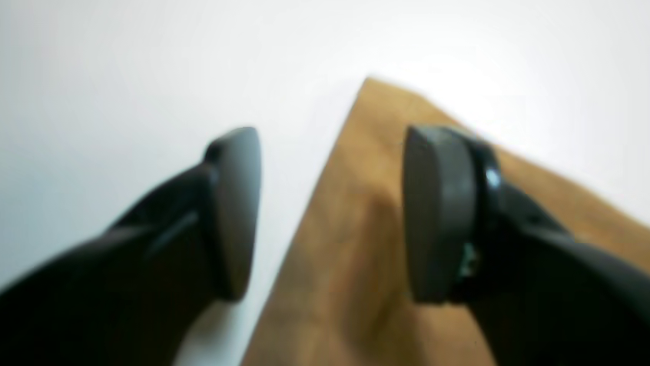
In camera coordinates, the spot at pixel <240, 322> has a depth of 5.5 in.
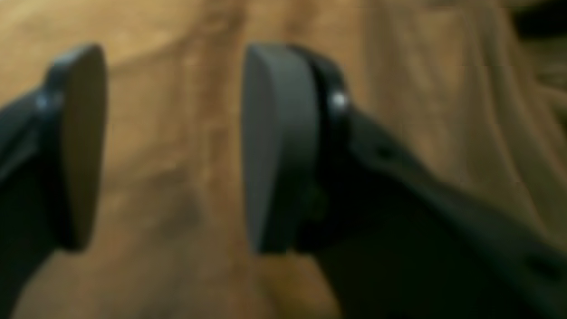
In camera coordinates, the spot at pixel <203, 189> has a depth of 7.1 in.
